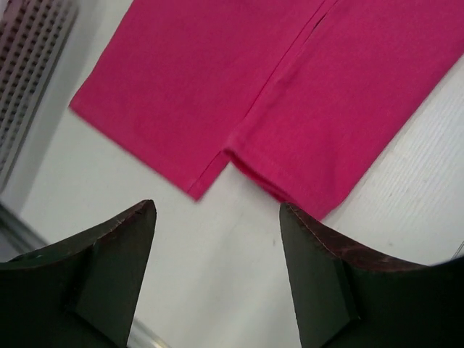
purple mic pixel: Can't see any purple mic.
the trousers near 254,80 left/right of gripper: Right.
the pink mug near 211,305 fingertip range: Not in view.
